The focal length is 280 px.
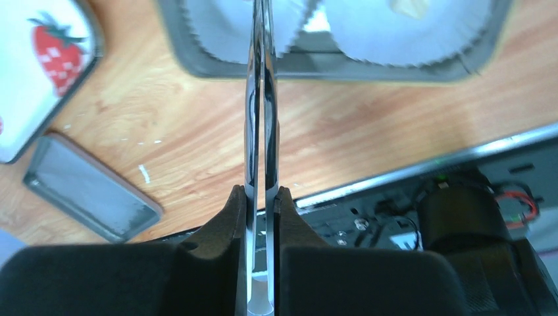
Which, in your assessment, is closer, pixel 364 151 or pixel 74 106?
pixel 364 151

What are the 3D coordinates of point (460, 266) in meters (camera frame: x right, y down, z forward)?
(0.021, 0.013, 0.032)

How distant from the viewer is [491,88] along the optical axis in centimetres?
19.9

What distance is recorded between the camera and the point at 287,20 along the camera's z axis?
7.16 inches

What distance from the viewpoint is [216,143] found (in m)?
0.300

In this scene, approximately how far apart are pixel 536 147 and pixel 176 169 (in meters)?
0.349

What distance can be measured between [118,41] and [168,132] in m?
0.099

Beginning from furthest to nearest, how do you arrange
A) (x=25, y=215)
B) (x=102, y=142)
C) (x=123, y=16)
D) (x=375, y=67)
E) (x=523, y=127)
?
(x=25, y=215) > (x=102, y=142) > (x=123, y=16) > (x=523, y=127) > (x=375, y=67)

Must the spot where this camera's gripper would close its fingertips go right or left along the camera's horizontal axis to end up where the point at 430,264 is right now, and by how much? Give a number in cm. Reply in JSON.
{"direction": "right", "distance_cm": 2.3}

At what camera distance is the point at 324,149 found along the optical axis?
0.887ft

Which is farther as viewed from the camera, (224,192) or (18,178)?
(18,178)

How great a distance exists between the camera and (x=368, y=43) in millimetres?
184

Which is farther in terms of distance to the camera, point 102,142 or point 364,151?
point 102,142

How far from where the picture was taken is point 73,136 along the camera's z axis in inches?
14.00

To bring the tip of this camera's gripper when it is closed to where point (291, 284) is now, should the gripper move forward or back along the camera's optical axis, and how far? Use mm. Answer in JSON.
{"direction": "back", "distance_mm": 110}

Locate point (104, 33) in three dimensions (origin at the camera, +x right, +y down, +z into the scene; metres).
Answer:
(-0.153, -0.109, 0.249)

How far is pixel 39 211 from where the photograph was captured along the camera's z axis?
0.529 meters

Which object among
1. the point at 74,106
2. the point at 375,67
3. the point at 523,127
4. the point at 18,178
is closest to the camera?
the point at 375,67

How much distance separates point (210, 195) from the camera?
364mm

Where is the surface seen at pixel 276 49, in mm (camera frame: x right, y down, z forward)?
(0, -72, 190)

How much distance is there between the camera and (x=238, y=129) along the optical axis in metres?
0.281

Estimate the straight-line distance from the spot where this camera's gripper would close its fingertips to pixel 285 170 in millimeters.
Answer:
153

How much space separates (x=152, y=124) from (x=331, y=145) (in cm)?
19.2

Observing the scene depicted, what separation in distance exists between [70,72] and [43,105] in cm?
8.1

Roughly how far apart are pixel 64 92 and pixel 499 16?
0.361 m

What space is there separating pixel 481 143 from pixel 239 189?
206mm

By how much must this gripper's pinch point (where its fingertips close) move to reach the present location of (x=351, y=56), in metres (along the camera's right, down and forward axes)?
(0.056, -0.086, 0.040)
